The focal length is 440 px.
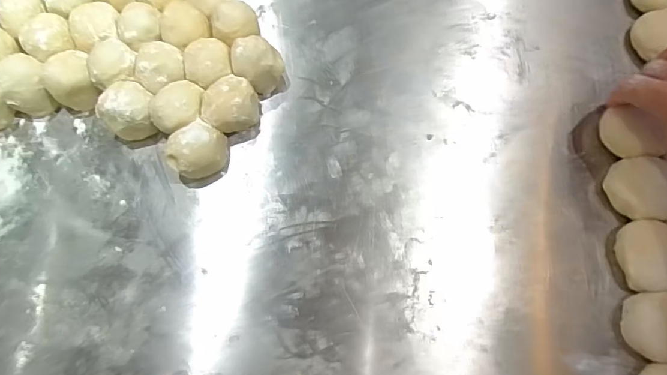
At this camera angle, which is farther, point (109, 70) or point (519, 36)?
point (519, 36)

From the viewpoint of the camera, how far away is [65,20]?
14.50 inches

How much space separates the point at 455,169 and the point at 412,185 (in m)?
0.04

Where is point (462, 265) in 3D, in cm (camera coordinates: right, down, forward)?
(10.8, 6.5, 38.2)

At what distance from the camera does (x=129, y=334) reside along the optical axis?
1.124ft

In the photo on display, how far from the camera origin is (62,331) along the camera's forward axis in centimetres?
34.2

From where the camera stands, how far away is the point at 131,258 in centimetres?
35.6

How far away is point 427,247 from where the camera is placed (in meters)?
0.38

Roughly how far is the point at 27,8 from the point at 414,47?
1.142 feet

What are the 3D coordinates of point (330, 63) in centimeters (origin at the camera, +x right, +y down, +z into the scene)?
(-0.4, -11.7, 41.9)

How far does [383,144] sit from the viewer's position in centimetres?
40.3

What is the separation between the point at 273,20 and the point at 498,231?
285 millimetres

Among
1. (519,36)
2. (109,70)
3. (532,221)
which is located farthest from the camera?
(519,36)

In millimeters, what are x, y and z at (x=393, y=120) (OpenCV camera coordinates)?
(54, -62, 411)

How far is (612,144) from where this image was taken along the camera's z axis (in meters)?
0.41

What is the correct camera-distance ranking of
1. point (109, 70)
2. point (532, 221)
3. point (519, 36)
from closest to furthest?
1. point (109, 70)
2. point (532, 221)
3. point (519, 36)

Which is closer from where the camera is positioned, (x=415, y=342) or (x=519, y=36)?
(x=415, y=342)

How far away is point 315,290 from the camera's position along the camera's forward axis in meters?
0.36

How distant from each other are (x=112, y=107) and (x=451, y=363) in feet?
1.10

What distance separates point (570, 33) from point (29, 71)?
49.5cm

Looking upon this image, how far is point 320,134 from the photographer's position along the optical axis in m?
0.40

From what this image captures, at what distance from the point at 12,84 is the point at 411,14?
0.36m

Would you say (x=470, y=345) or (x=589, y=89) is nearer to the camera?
(x=470, y=345)
